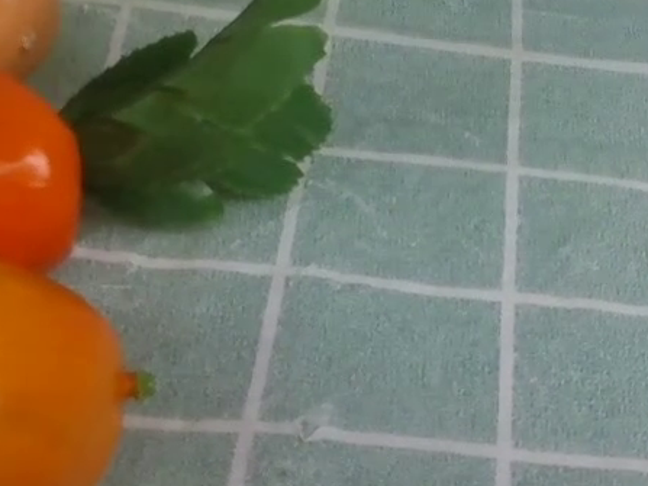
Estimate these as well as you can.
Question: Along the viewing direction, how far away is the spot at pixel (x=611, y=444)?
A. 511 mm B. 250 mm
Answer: B. 250 mm

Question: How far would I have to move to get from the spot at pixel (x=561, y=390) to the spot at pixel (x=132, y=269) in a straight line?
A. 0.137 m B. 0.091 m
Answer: B. 0.091 m

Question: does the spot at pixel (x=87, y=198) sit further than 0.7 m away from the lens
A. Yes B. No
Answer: B. No

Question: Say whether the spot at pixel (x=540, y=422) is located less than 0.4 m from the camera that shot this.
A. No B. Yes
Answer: B. Yes

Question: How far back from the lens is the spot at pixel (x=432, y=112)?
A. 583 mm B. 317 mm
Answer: B. 317 mm

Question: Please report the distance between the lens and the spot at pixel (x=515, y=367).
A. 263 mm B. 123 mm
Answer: A. 263 mm

